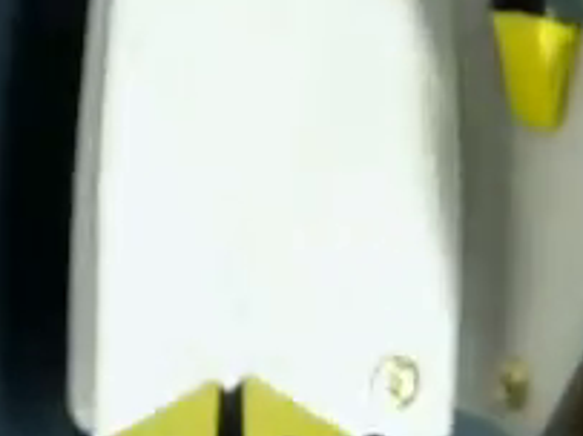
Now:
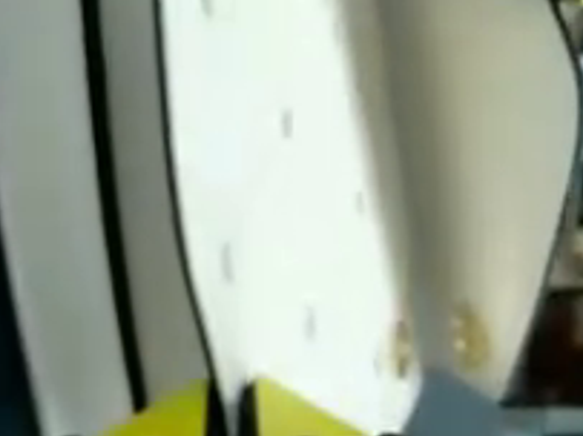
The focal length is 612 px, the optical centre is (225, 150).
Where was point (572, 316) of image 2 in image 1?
out of view
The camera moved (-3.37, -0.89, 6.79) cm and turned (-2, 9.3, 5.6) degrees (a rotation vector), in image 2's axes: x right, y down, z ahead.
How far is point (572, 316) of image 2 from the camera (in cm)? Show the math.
Match in image 1: out of view, so can't triangulate
Depth ≈ 392.9 cm
